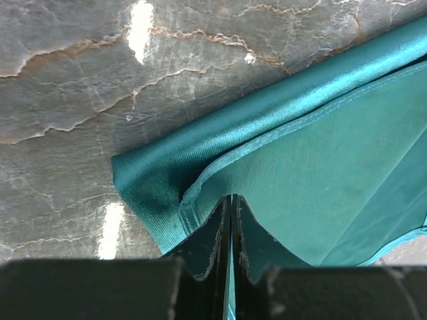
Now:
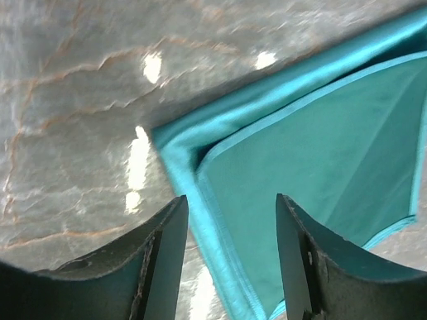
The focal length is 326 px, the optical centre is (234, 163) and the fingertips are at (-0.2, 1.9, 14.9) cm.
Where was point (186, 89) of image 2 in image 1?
[167, 101]
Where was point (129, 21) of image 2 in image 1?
out of view
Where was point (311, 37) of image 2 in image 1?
[355, 21]
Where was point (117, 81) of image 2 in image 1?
[53, 94]
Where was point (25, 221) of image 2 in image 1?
out of view
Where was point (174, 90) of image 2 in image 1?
[148, 103]
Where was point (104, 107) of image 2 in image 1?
[33, 135]
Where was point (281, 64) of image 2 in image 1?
[309, 59]
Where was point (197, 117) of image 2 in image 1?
[179, 140]
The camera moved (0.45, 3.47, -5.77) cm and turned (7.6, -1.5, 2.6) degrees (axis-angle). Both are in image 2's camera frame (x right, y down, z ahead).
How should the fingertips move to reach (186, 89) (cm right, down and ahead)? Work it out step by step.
Same point in image 1: (167, 101)
Lens distortion: small
With the camera's turn undone = (167, 101) rotated by (-7.6, 1.5, -2.6) degrees = (175, 148)
Parallax in y = 148 - 89 = 59 px
Pixels from centre = 148 - 163 = -15 px
Depth = (focal length * move down - pixels from centre * move ahead) / parallax = (326 * 3.47 - (-15) * (-5.77)) / 59 = (1131.22 - 86.55) / 59 = 1044.67 / 59 = 17.7 cm
Right of the camera = (x - centre x) * depth / focal length = (186 - 234) * 17.7 / 326 = -2.6 cm
Down from the camera = (y - centre y) * depth / focal length = (89 - 163) * 17.7 / 326 = -4.0 cm
Offset = (right, down, depth) - fingertips = (-2.6, -4.0, 17.7) - (-0.2, 1.9, 14.9) = (-2.4, -5.9, 2.8) cm
Between the fingers? no
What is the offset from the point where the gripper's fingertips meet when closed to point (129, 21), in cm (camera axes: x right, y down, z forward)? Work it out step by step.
Same point in image 1: out of view, so can't triangulate
Estimated depth ≈ 14.8 cm
Right of the camera ≈ -4.8 cm
Down from the camera ≈ -6.6 cm
Offset = (right, down, depth) - fingertips = (-4.8, -6.6, 14.8) - (-0.2, 1.9, 14.9) = (-4.6, -8.5, -0.1) cm
Between the fingers? no
